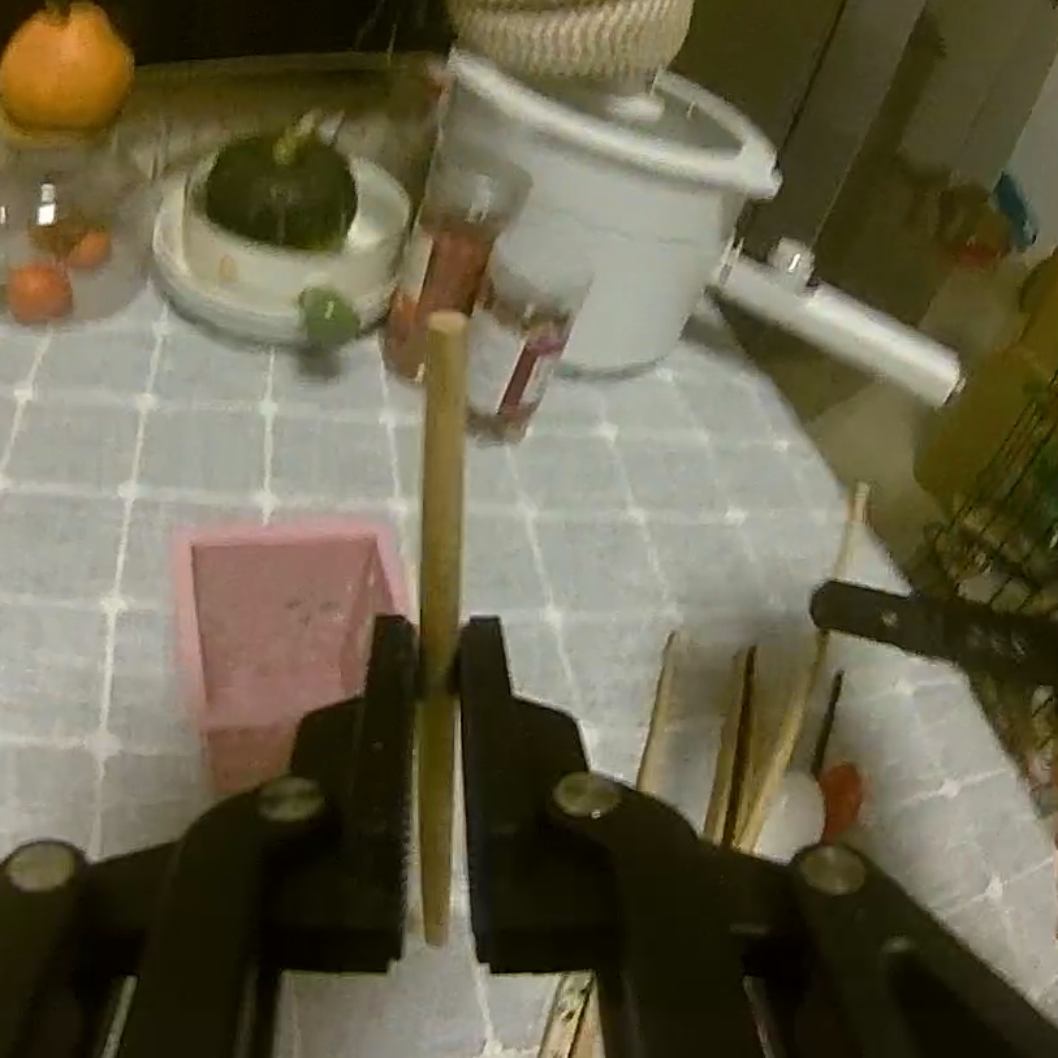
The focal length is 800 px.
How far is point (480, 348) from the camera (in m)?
0.45
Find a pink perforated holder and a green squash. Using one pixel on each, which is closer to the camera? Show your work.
Pink perforated holder: pixel (286, 627), depth ~ 30.8 cm
Green squash: pixel (281, 208), depth ~ 46.5 cm
Compare the depths: 30.8 < 46.5
Answer: pink perforated holder
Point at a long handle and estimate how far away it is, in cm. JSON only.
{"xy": [850, 331], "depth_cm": 51.3}
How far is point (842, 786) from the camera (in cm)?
33.7
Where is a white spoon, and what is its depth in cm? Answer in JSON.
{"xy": [789, 807], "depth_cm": 31.5}
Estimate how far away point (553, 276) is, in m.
0.42
